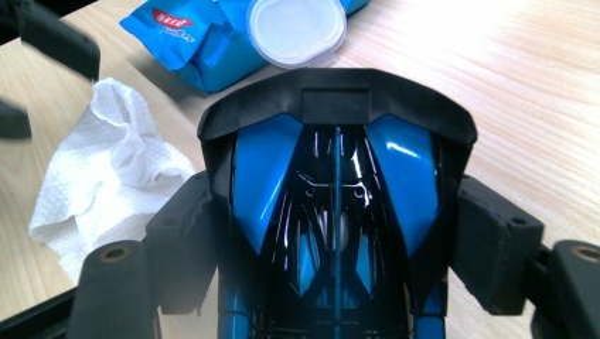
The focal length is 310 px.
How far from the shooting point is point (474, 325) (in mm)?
132

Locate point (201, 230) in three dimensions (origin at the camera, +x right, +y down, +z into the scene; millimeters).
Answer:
(-22, 14, 70)

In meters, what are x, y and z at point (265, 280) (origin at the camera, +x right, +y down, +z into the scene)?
(-0.008, 0.027, 0.075)

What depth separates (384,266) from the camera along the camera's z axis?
0.08 metres

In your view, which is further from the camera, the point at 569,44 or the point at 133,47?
the point at 133,47

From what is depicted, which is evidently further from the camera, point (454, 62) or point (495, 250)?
point (454, 62)

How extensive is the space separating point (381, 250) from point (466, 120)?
0.04 metres

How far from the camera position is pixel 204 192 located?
76 millimetres

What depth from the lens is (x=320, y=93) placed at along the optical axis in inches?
2.84

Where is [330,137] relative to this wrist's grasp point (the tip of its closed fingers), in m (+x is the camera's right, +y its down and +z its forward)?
(-0.001, -0.014, -0.038)

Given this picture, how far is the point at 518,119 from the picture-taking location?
19.3 centimetres

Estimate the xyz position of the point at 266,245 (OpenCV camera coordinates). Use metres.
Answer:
(-0.008, 0.018, 0.074)

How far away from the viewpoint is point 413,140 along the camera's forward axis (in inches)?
2.88

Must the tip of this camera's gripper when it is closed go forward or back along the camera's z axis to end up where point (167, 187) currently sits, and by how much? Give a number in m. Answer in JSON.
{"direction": "forward", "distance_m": 0.065}

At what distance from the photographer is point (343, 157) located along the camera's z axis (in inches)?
2.96

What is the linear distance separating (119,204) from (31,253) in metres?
0.07

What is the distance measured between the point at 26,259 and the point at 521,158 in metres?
0.30

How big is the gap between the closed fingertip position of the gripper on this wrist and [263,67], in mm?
179

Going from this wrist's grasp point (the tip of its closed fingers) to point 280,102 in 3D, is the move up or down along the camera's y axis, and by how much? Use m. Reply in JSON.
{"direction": "up", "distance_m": 0.022}

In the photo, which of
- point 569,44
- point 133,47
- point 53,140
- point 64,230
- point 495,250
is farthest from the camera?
point 133,47

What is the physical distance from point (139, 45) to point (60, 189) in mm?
196

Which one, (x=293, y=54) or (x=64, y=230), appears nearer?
(x=64, y=230)

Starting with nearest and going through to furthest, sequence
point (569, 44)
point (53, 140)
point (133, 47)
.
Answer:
1. point (569, 44)
2. point (53, 140)
3. point (133, 47)

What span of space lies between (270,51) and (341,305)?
0.20 meters

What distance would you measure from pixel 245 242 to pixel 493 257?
0.179ft

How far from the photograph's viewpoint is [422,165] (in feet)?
0.24

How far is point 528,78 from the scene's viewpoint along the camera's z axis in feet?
0.70
